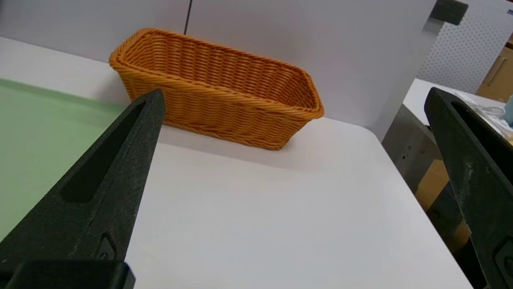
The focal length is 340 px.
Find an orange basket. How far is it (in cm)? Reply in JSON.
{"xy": [242, 97], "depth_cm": 43.4}
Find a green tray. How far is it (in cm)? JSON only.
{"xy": [10, 130], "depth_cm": 38.3}
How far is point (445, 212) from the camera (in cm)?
164.9
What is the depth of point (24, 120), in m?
0.404
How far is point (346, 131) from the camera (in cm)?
65.0
